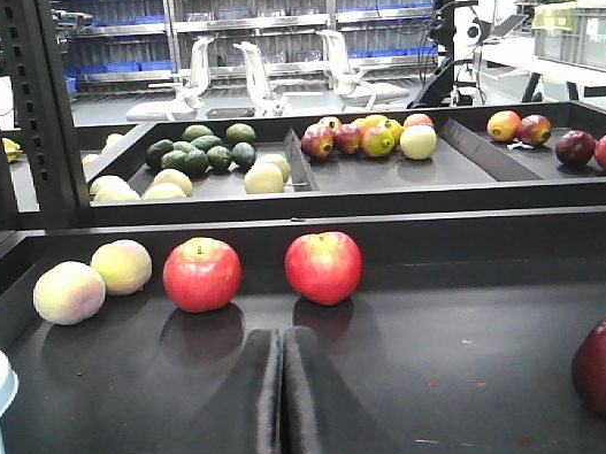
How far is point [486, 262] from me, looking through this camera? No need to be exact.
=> 32 inches
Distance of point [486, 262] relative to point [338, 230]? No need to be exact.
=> 9 inches
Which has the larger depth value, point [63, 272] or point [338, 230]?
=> point [338, 230]
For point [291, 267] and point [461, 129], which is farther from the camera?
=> point [461, 129]
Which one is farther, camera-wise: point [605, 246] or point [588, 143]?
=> point [588, 143]
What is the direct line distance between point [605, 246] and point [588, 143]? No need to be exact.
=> 18 inches
